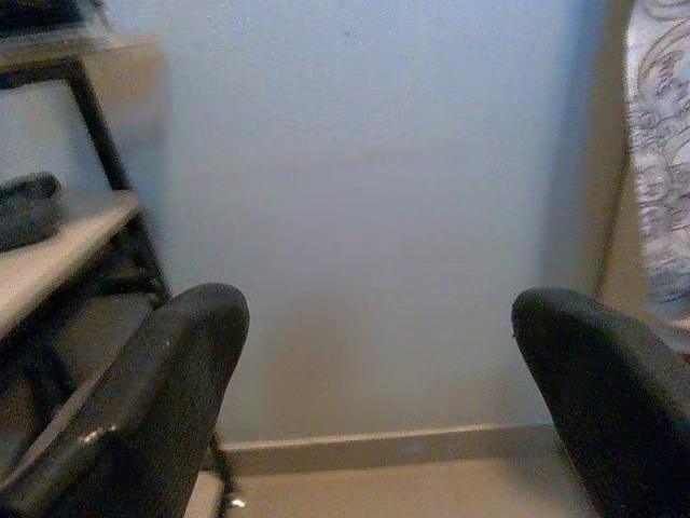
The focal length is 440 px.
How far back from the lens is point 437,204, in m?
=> 0.663 m.
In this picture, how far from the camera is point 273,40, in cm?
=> 55.3 cm.
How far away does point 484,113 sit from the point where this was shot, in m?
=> 0.602 m.
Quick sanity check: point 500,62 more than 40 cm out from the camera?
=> Yes.
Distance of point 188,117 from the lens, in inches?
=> 23.3 in.
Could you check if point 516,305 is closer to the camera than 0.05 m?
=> No.
